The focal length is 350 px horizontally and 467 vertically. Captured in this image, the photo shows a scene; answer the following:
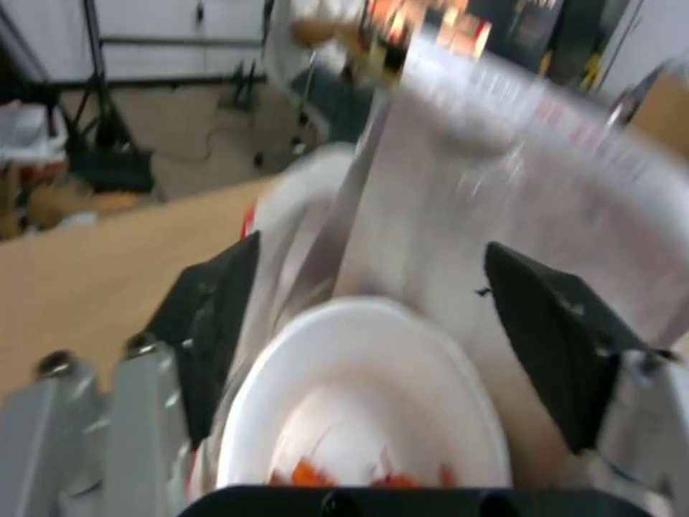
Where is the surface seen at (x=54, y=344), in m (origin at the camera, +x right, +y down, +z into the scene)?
(-0.341, 0.075, 0.410)

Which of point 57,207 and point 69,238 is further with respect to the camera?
point 57,207

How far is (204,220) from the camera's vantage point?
0.605m

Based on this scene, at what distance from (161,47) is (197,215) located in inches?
93.30

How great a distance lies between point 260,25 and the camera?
2.826 metres

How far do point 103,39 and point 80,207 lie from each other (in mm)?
1210

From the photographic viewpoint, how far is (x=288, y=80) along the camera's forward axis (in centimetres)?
192.0

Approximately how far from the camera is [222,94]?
2.841 m

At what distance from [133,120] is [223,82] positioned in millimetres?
808

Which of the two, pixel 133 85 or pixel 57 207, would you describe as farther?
pixel 133 85

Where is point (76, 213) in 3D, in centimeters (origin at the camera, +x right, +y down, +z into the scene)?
(-111.9, -14.4, 145.7)

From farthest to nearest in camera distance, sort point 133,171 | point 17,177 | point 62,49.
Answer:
1. point 62,49
2. point 133,171
3. point 17,177

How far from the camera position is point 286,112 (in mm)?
2936

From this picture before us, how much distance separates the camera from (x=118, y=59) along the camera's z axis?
2.334 metres

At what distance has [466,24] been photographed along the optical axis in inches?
46.44

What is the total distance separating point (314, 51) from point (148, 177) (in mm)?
975

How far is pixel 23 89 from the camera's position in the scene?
1.998 metres
